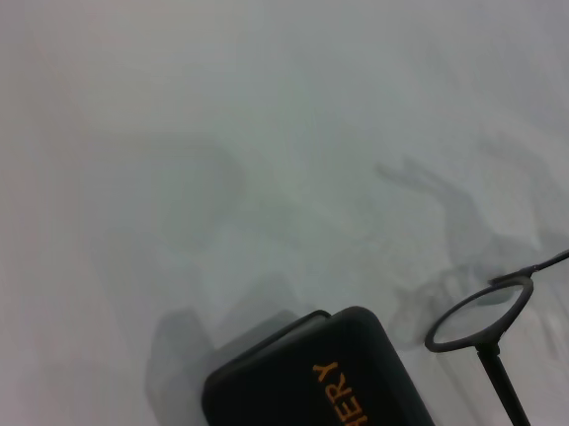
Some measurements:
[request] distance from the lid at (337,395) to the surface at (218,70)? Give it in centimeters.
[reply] 17.8
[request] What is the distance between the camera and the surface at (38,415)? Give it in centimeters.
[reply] 19.4
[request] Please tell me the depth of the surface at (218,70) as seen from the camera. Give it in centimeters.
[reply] 30.3
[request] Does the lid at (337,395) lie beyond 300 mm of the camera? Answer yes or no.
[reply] No.
